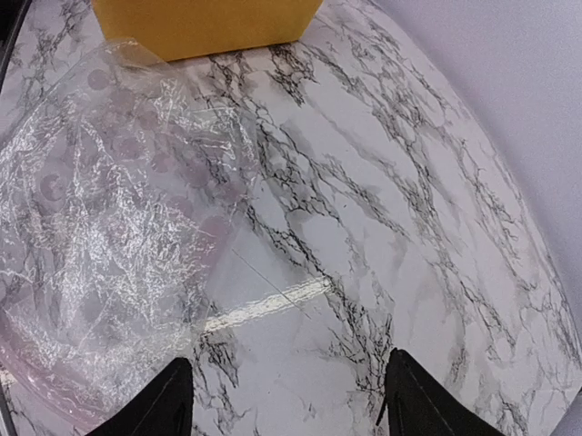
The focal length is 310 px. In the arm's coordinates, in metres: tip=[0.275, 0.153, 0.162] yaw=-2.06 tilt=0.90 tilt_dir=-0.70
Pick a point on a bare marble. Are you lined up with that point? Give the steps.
Bare marble: at (388, 235)
Where the gripper would land if it went straight down: (236, 358)
Offset right in the image ≈ 0.153 m
Offset up in the image ≈ 0.117 m
Image right, in the arm's axes = (cos(yaw), sin(yaw)) = (cos(-2.06), sin(-2.06)) = (-0.470, -0.883)
Image up, in the arm's axes = (-sin(yaw), cos(yaw)) = (0.883, -0.470)
Move = offset right * image right + offset up * image up = 0.153 * (-0.470, -0.883) + 0.117 * (0.883, -0.470) = (0.031, -0.190) m
New position = tip + move = (0.275, 0.153) + (0.031, -0.190) = (0.306, -0.037) m
Length of the move = sqrt(0.031^2 + (-0.190)^2) = 0.193 m
Lined up (within 0.02 m)? 0.193 >= 0.02, so no
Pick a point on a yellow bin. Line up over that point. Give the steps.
Yellow bin: at (178, 29)
Where the gripper would land if it went straight down: (236, 358)
Offset right in the image ≈ -0.090 m
Offset up in the image ≈ 0.314 m
Image right, in the arm's axes = (cos(yaw), sin(yaw)) = (cos(-2.06), sin(-2.06)) = (-0.470, -0.883)
Image up, in the arm's axes = (-sin(yaw), cos(yaw)) = (0.883, -0.470)
Move = offset right * image right + offset up * image up = -0.090 * (-0.470, -0.883) + 0.314 * (0.883, -0.470) = (0.320, -0.068) m
New position = tip + move = (0.275, 0.153) + (0.320, -0.068) = (0.595, 0.085) m
Length of the move = sqrt(0.320^2 + (-0.068)^2) = 0.327 m
Lined up before moving (within 0.02 m)? 0.327 >= 0.02, so no
